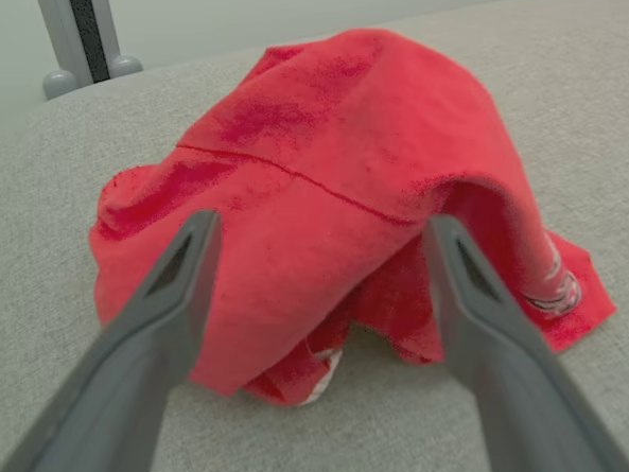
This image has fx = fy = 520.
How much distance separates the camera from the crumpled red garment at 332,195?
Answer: 13.6 centimetres
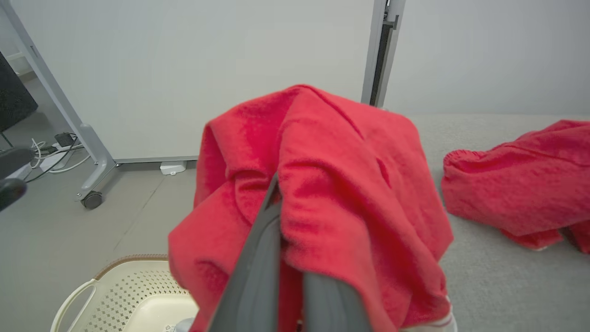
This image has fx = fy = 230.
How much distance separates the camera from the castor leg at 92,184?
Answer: 78.2 centimetres
